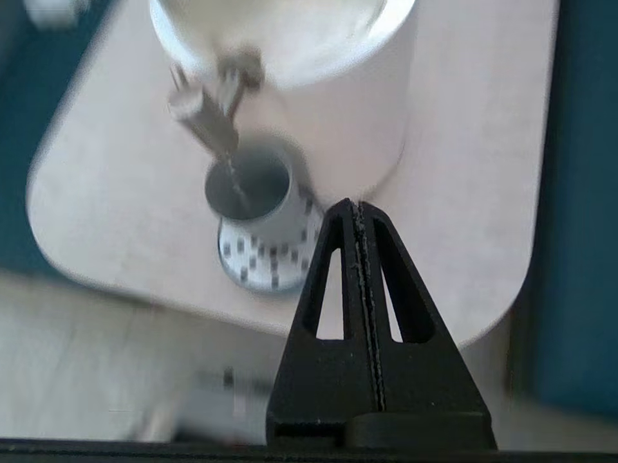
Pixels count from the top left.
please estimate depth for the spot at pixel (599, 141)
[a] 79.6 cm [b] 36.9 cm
a
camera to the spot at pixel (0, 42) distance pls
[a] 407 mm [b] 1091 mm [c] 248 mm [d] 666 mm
b
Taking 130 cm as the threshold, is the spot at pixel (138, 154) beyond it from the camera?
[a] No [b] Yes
a
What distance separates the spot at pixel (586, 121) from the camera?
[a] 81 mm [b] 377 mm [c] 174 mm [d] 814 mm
d
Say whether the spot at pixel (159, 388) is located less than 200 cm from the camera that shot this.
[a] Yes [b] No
a
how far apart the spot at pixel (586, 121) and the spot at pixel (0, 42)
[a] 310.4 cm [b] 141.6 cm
b
